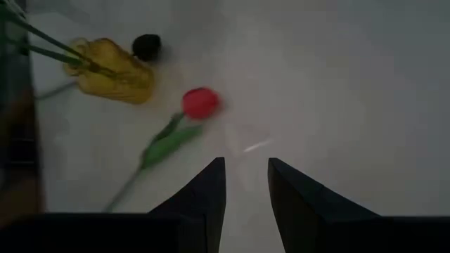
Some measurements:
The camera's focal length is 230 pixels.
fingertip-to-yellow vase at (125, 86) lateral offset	14 cm left.
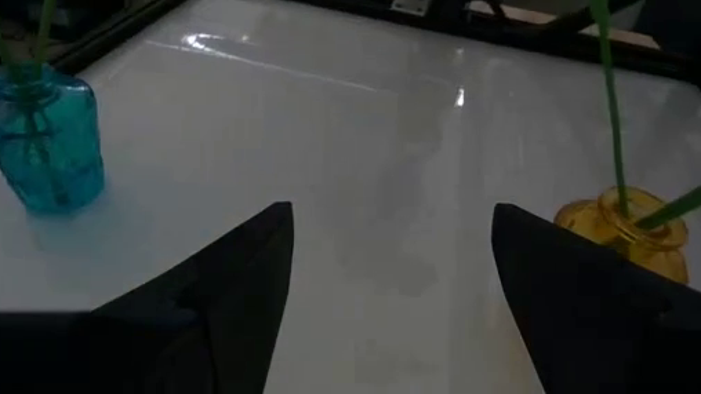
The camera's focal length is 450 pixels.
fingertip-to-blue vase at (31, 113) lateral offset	21 cm left.
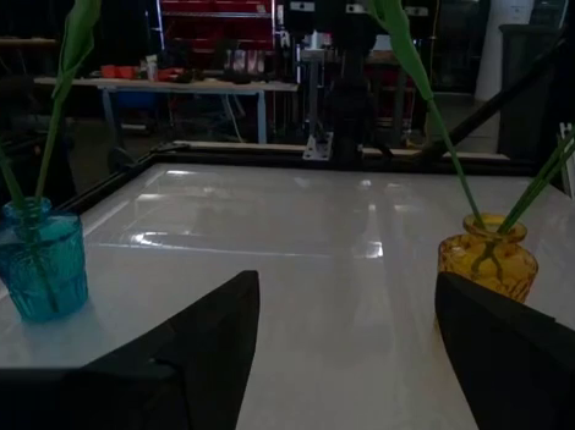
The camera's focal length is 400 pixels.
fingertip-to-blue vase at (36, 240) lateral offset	23 cm left.
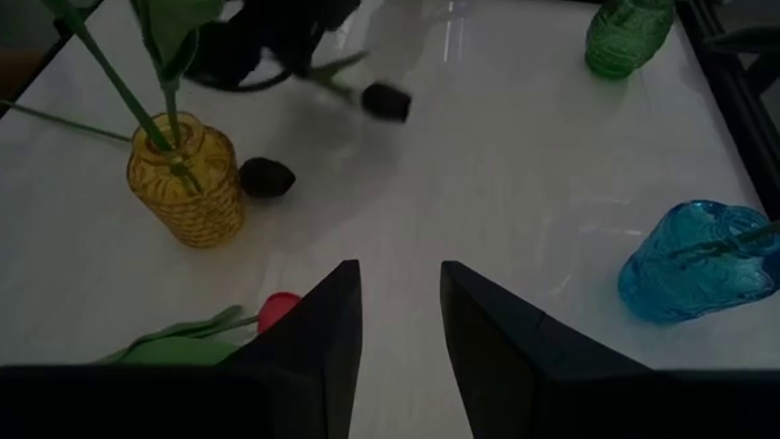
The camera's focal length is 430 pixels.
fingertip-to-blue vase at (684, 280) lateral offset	20 cm right.
